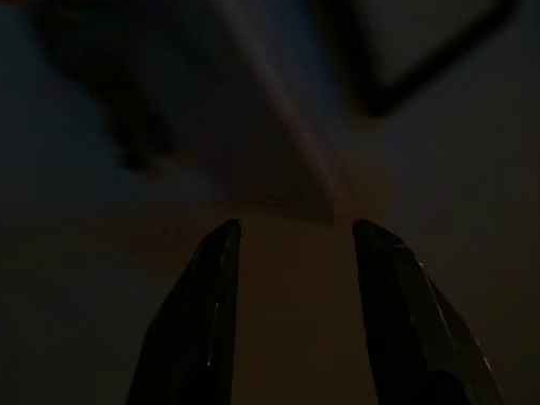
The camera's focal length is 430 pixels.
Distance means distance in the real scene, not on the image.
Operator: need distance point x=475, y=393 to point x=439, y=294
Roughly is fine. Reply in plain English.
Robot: Roughly 0.02 m.
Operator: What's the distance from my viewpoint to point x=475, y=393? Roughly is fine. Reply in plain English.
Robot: Maybe 0.06 m.
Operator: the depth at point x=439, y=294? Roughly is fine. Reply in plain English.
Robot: 0.08 m or so.
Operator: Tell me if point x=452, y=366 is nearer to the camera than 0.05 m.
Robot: no
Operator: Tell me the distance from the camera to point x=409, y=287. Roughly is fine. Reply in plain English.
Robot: Approximately 0.08 m.
